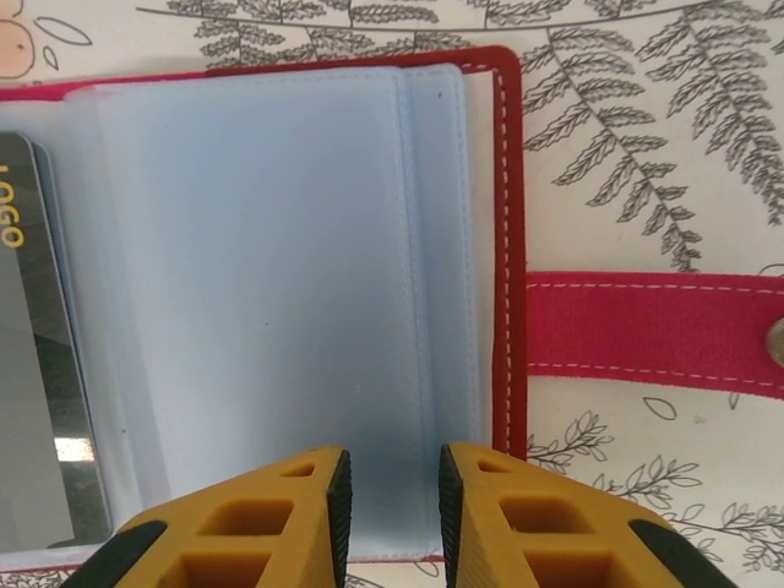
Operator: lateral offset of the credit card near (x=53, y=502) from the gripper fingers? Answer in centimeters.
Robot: left: 7.3 centimeters
